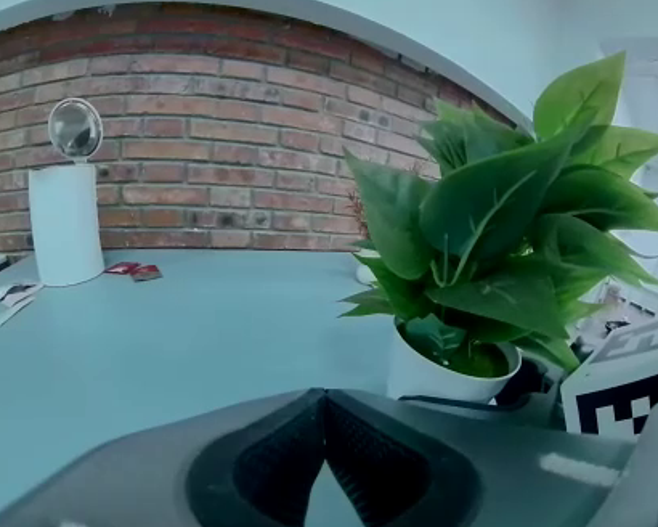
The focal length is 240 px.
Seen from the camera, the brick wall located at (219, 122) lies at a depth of 537 mm.
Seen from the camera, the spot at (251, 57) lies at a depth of 509 mm.
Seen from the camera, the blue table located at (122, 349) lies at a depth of 215 mm.
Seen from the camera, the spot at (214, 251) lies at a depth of 605 mm.
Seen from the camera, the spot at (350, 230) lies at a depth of 769 mm.
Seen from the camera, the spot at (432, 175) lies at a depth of 828 mm.
